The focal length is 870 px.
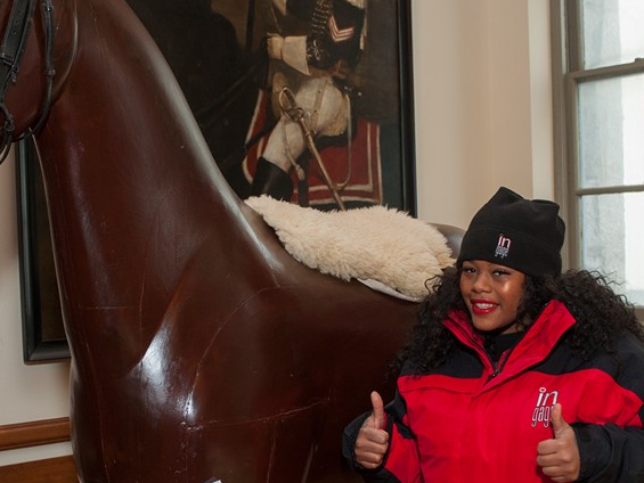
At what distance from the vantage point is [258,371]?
1.61m

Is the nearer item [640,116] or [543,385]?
[543,385]

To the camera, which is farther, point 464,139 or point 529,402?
point 464,139

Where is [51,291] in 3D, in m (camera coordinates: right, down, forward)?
(-0.85, 0.16, 2.64)

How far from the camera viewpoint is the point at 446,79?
3951mm

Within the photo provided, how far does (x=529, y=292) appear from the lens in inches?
65.0

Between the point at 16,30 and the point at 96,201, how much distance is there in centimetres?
31

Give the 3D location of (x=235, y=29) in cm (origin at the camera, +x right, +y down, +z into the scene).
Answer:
(-32, -77, 314)

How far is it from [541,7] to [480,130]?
1.95 ft

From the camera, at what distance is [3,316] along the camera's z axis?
2605 mm

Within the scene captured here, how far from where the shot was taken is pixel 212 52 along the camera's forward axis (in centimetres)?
307

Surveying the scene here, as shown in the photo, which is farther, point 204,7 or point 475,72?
point 475,72

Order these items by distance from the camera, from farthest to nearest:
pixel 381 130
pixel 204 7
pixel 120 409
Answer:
1. pixel 381 130
2. pixel 204 7
3. pixel 120 409

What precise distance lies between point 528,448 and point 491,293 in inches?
11.3

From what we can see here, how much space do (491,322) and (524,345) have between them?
75 millimetres

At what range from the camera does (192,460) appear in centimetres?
150

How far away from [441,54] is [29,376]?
2.31 meters

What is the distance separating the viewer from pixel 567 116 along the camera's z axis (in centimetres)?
404

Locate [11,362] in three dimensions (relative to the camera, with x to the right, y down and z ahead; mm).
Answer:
(-966, 379, 2612)

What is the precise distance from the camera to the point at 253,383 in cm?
160

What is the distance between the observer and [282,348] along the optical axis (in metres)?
1.67

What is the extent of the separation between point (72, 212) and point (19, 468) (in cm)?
142

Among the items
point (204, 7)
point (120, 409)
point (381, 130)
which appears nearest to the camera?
point (120, 409)
